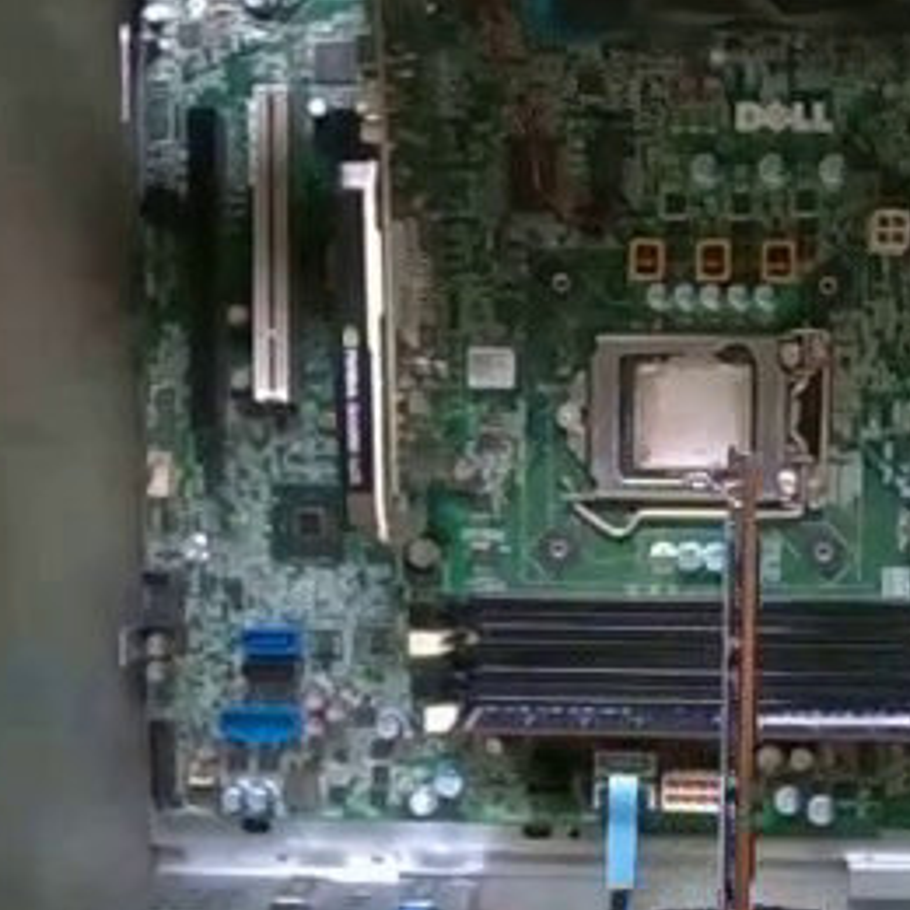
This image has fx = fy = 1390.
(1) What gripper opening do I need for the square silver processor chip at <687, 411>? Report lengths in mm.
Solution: It measures about 34 millimetres.
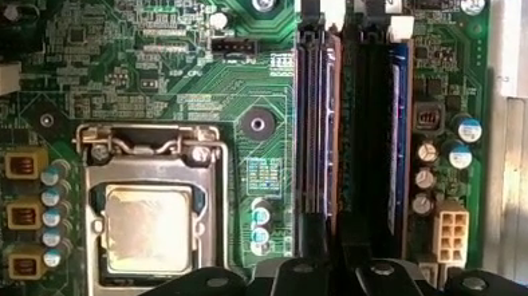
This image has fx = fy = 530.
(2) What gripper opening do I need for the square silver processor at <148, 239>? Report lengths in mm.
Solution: It measures about 31 millimetres.
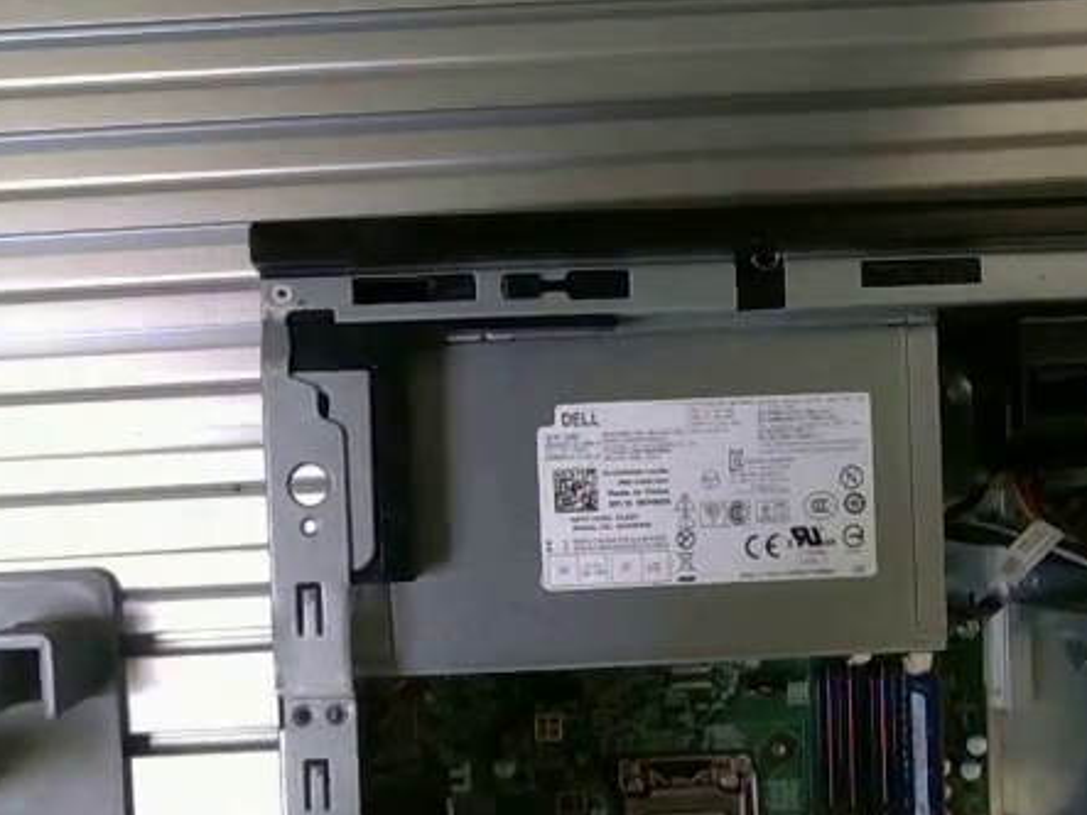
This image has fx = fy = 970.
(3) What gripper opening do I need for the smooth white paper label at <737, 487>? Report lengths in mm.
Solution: It measures about 42 millimetres.
